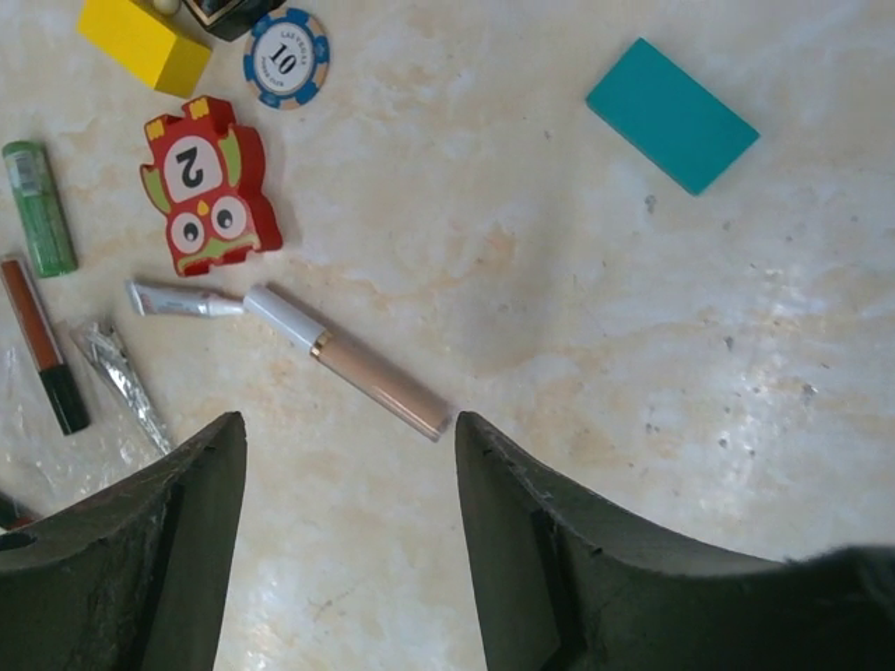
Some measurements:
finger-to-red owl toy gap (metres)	0.16
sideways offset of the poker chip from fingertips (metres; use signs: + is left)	0.03
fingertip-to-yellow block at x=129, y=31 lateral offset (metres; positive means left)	0.10
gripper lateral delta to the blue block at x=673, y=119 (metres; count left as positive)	-0.10
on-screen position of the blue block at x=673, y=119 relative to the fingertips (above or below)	above
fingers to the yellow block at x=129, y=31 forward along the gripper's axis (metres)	0.18
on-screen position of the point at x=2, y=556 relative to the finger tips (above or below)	below
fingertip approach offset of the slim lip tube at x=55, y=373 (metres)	0.12
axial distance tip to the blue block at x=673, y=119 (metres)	0.10
